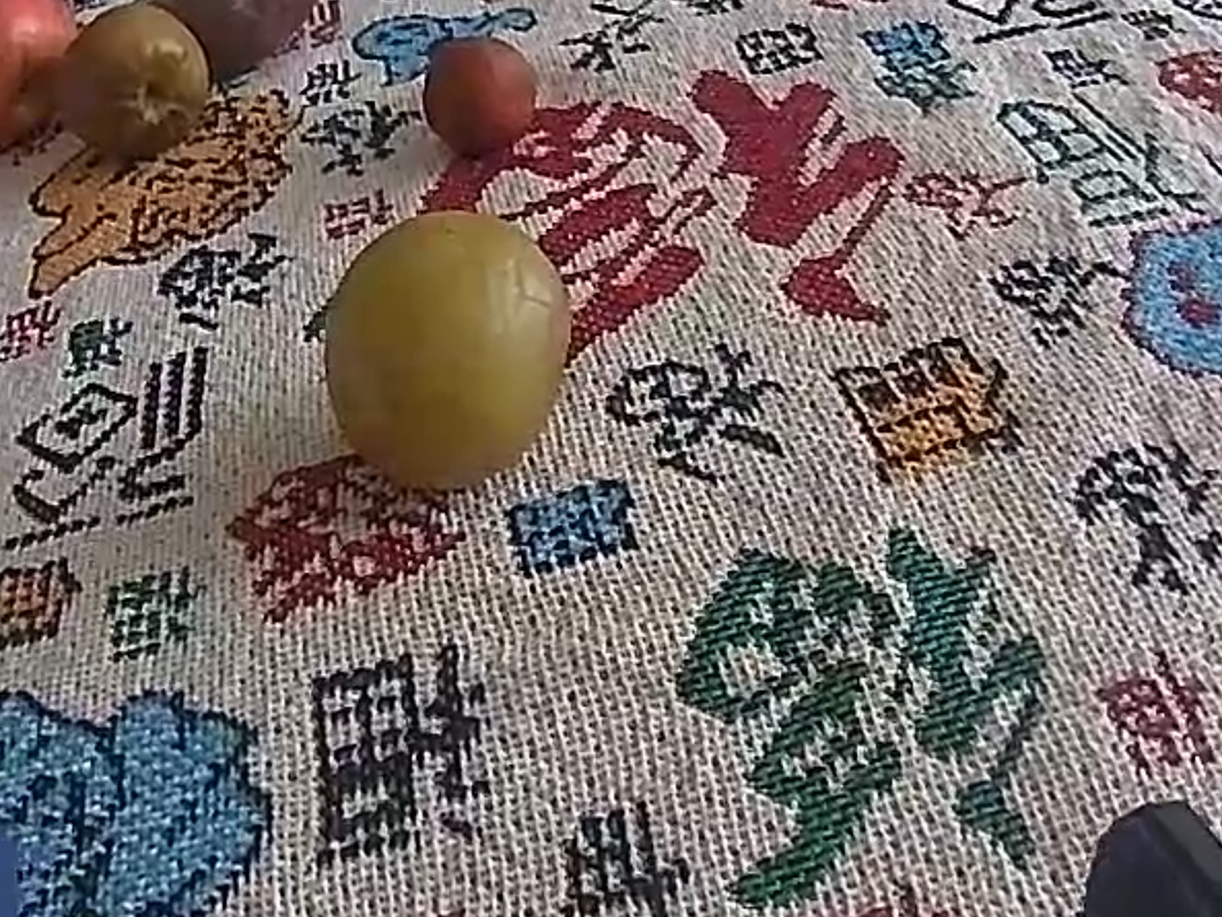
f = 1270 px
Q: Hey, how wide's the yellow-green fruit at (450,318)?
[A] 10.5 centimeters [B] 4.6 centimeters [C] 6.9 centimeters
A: [B] 4.6 centimeters
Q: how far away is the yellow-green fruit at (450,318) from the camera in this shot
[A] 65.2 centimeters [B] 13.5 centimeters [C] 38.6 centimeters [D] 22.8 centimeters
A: [D] 22.8 centimeters
